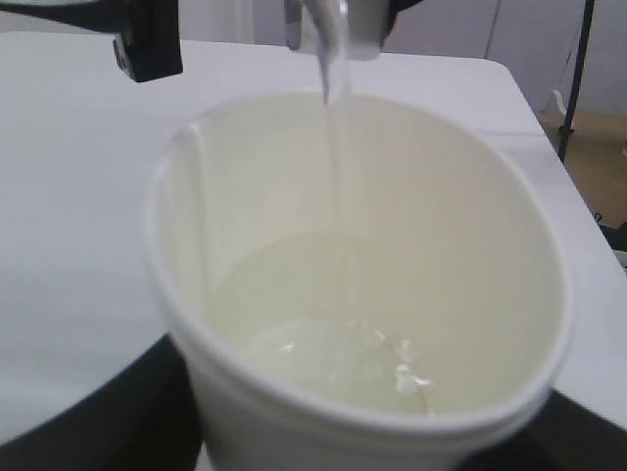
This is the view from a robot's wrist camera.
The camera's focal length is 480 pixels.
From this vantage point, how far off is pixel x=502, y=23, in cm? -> approx. 114.0 cm
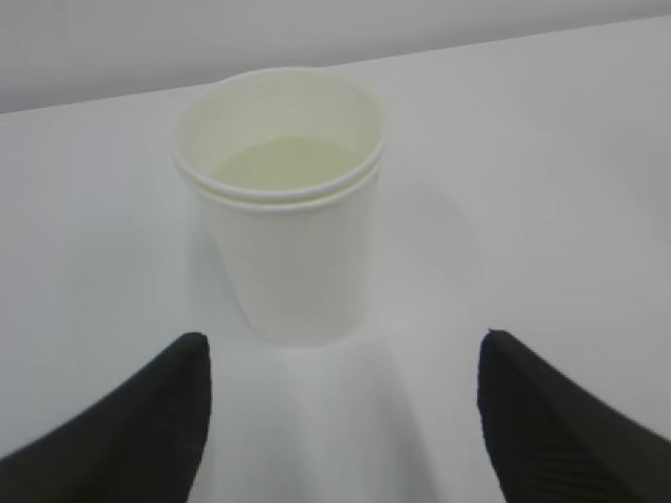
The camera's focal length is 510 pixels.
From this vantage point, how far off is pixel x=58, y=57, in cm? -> approx. 34.8 cm
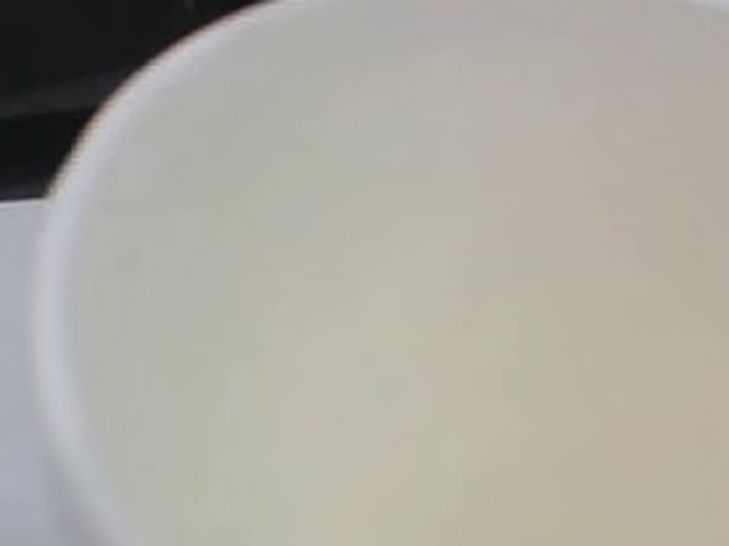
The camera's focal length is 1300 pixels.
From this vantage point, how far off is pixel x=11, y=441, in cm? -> approx. 29.0 cm
